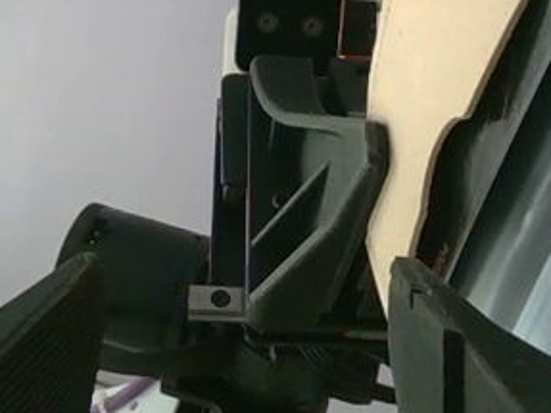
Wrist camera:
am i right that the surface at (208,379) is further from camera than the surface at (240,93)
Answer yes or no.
Yes
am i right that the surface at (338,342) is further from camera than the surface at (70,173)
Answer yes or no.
No
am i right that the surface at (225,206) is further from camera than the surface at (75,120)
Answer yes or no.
No
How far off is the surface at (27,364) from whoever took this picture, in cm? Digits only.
10.3
